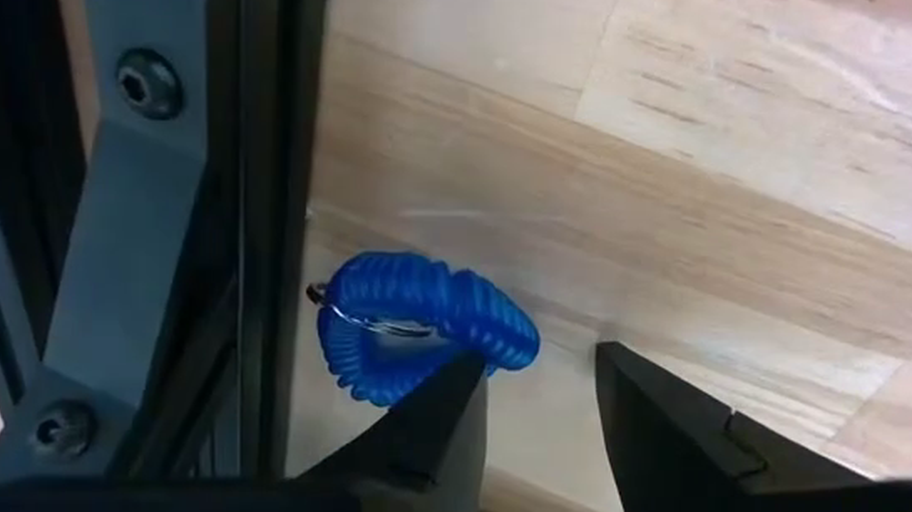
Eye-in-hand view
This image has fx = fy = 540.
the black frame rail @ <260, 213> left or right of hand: left
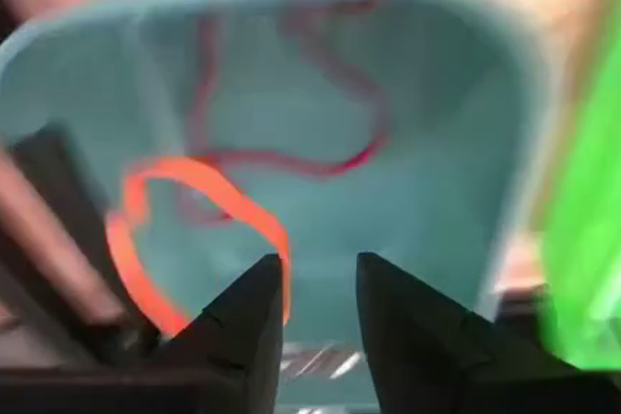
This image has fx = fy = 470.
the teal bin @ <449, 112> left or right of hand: right
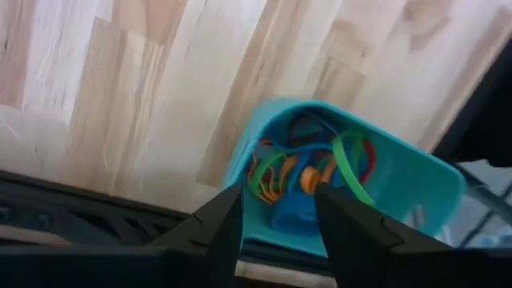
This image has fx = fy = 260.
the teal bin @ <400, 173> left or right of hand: right
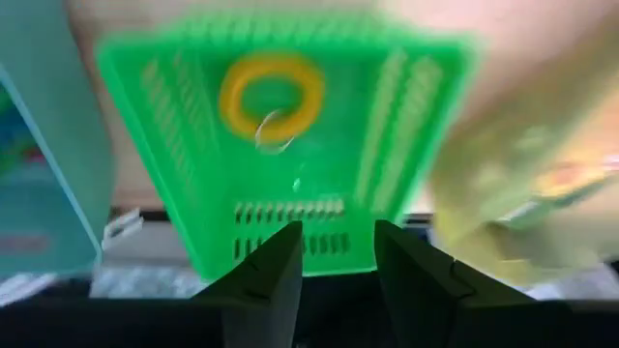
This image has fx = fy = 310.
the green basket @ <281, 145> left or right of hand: left
